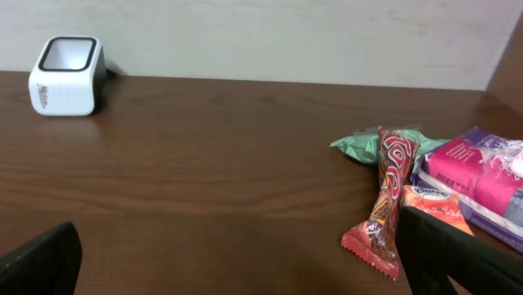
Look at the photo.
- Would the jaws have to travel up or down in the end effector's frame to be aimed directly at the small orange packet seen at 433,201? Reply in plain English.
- To aim directly at the small orange packet seen at 433,201, the end effector must shift, in its own frame, down.
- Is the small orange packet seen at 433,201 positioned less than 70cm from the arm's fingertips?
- yes
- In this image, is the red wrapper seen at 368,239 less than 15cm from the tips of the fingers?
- no
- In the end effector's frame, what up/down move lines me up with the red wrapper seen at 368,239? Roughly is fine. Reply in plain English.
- The gripper's vertical error to the red wrapper seen at 368,239, expressed in its own frame, is 14cm down.
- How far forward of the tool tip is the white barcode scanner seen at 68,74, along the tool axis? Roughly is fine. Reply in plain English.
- The forward distance from the fingertips along the gripper's axis to the white barcode scanner seen at 68,74 is 34cm.
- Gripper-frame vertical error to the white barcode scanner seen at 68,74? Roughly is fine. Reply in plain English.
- The up/down offset of the white barcode scanner seen at 68,74 from the tool axis, in the gripper's own frame, is 4cm down.
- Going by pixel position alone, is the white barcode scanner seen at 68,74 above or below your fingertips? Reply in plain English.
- In the image, the white barcode scanner seen at 68,74 is above the fingertips.
